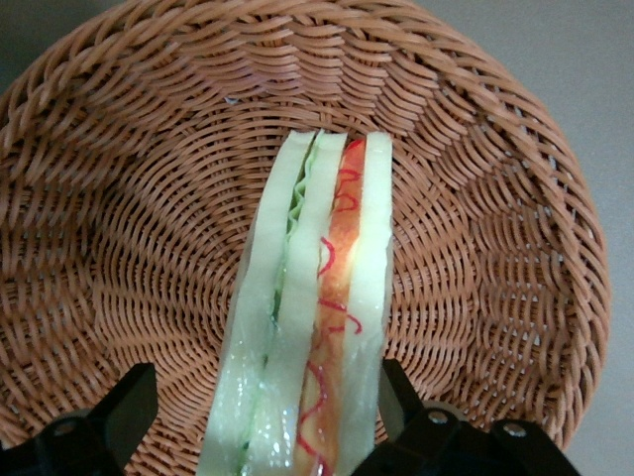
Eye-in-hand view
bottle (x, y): not in this picture
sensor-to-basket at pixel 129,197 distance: 0.205 metres
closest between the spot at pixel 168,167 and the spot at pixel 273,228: the spot at pixel 273,228
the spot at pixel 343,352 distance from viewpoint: 0.122 metres
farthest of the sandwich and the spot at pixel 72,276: the spot at pixel 72,276
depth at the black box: can't see any black box
